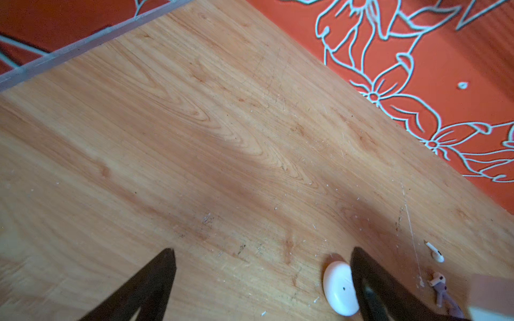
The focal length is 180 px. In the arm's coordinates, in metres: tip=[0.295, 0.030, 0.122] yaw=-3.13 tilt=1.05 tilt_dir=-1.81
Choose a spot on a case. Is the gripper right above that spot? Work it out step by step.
Case: pixel (340, 289)
Spot straight below the gripper: (214, 263)
Offset right in the image ≈ 0.142 m
Offset up in the image ≈ -0.025 m
Image right, in the arm's axes = (cos(yaw), sin(yaw)) = (cos(-3.13), sin(-3.13)) = (-1.000, -0.012)
Image up, in the arm's axes = (-sin(yaw), cos(yaw)) = (0.012, -1.000)
Move = offset right × image right + offset up × image up = 0.142 × (-1.000, -0.012) + (-0.025) × (0.012, -1.000) = (-0.142, 0.023) m
Goal = tip + move = (0.295, 0.030) + (-0.142, 0.023) = (0.153, 0.053) m
Length of the move = √((-0.142)² + 0.023²) = 0.144 m
Lined up (within 0.02 m)? 0.144 ≥ 0.02, so no
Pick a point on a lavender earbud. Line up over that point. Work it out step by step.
Lavender earbud: pixel (442, 291)
Spot straight below the gripper: (214, 263)
Offset right in the image ≈ 0.361 m
Offset up in the image ≈ -0.037 m
Image right, in the arm's axes = (cos(yaw), sin(yaw)) = (cos(-3.13), sin(-3.13)) = (-1.000, -0.012)
Image up, in the arm's axes = (-sin(yaw), cos(yaw)) = (0.012, -1.000)
Move = offset right × image right + offset up × image up = 0.361 × (-1.000, -0.012) + (-0.037) × (0.012, -1.000) = (-0.361, 0.033) m
Goal = tip + move = (0.295, 0.030) + (-0.361, 0.033) = (-0.066, 0.063) m
Length of the move = √((-0.361)² + 0.033²) = 0.363 m
Lined up already (within 0.02 m)? 0.363 ≥ 0.02, so no
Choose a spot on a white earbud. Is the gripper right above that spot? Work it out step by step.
White earbud: pixel (435, 251)
Spot straight below the gripper: (214, 263)
Offset right in the image ≈ 0.384 m
Offset up in the image ≈ 0.017 m
Image right, in the arm's axes = (cos(yaw), sin(yaw)) = (cos(-3.13), sin(-3.13)) = (-1.000, -0.012)
Image up, in the arm's axes = (-sin(yaw), cos(yaw)) = (0.012, -1.000)
Move = offset right × image right + offset up × image up = 0.384 × (-1.000, -0.012) + 0.017 × (0.012, -1.000) = (-0.384, -0.022) m
Goal = tip + move = (0.295, 0.030) + (-0.384, -0.022) = (-0.089, 0.008) m
Length of the move = √((-0.384)² + (-0.022)²) = 0.385 m
Lined up (within 0.02 m)? 0.385 ≥ 0.02, so no
